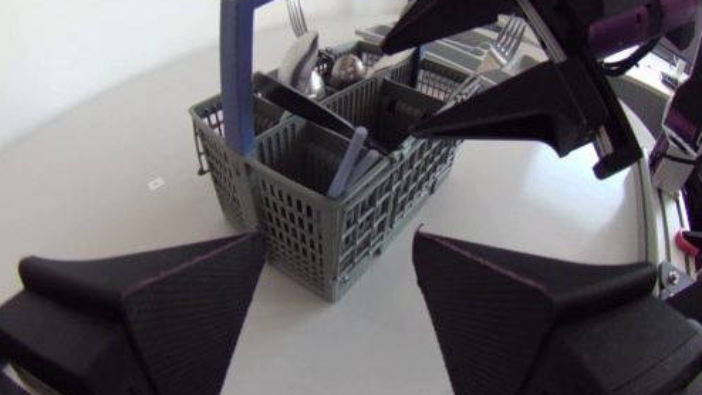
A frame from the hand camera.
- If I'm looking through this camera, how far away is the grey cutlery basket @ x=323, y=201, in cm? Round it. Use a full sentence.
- The distance from the camera to the grey cutlery basket @ x=323, y=201 is 16 centimetres.
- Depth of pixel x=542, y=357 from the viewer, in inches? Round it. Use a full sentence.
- Looking through the camera, pixel x=542, y=357 is about 2 inches away.
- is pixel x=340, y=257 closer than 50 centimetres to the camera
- Yes.
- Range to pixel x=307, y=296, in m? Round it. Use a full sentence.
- In this image, the depth of pixel x=307, y=296 is roughly 0.25 metres.
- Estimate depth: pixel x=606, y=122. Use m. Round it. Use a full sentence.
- Pixel x=606, y=122 is at a depth of 0.11 metres.
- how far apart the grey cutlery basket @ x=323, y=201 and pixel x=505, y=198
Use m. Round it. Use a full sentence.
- In the real scene, the grey cutlery basket @ x=323, y=201 and pixel x=505, y=198 are separated by 0.26 metres, point to point.
